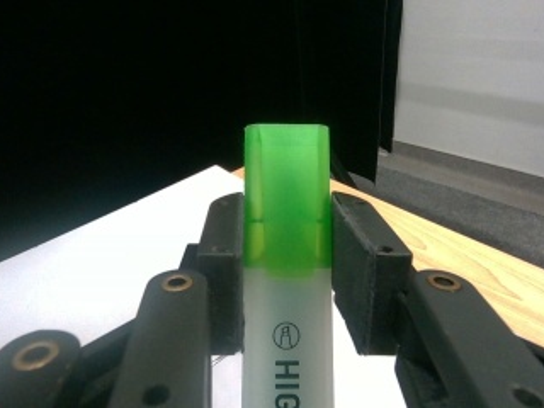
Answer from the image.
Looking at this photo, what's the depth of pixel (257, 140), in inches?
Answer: Maybe 3.9 inches.
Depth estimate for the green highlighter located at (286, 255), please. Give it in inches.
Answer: The camera is 3.7 inches from the green highlighter located at (286, 255).
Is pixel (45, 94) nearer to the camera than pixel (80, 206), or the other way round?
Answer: The closer one is pixel (45, 94).
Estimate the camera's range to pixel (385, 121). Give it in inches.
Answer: That's 64.9 inches.
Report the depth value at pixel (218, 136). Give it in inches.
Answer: I'd say 38.8 inches.
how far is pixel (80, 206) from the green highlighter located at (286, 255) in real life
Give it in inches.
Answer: Roughly 30.5 inches in a straight line.
